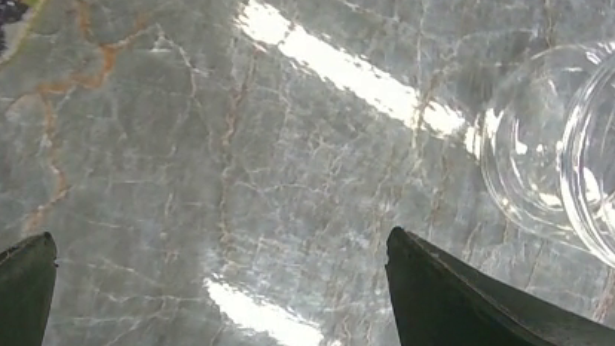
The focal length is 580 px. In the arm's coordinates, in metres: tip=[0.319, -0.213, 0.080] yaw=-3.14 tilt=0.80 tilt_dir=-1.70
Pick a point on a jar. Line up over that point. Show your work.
Jar: pixel (584, 128)
Spot straight below the gripper: (197, 208)
Gap right in the image ≈ 0.163 m
Gap up in the image ≈ 0.029 m
Image right, in the arm's axes = (cos(yaw), sin(yaw)) = (cos(-3.14), sin(-3.14)) = (-1.000, -0.002)
Image up, in the arm's axes = (-sin(yaw), cos(yaw)) = (0.002, -1.000)
Move = gap right · image right + gap up · image up = 0.163 · (-1.000, -0.002) + 0.029 · (0.002, -1.000) = (-0.163, -0.029) m
New position = tip + move = (0.319, -0.213) + (-0.163, -0.029) = (0.156, -0.242) m
Distance to move = √((-0.163)² + (-0.029)²) = 0.166 m
Lined up to begin with (within 0.02 m)? 0.166 ≥ 0.02, so no
